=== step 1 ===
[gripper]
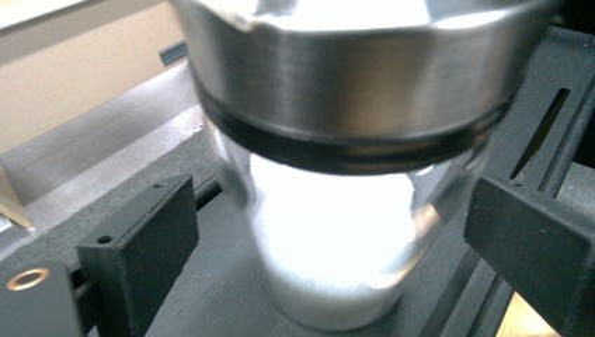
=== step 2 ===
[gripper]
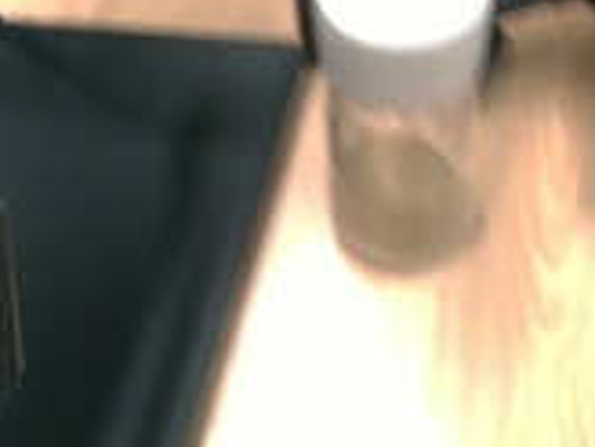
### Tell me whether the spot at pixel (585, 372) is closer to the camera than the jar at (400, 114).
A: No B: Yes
A: No

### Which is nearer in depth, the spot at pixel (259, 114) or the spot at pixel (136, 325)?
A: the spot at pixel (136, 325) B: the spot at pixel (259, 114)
A: the spot at pixel (136, 325)

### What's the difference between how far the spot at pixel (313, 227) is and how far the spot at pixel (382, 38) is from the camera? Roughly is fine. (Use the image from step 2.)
0.1 m

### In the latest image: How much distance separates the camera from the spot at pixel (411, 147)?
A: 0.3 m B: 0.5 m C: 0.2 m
A: 0.3 m

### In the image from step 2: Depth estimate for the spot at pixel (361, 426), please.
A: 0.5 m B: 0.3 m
B: 0.3 m

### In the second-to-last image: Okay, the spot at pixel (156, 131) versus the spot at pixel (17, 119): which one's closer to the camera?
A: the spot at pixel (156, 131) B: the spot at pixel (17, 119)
B: the spot at pixel (17, 119)

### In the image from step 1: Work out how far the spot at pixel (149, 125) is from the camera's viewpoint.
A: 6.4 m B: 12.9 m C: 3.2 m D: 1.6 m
D: 1.6 m

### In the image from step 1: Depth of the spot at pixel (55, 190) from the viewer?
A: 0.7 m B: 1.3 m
B: 1.3 m

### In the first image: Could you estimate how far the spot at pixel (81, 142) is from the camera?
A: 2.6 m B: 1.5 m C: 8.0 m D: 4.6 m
B: 1.5 m

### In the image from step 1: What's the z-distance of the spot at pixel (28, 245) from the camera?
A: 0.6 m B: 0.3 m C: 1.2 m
C: 1.2 m

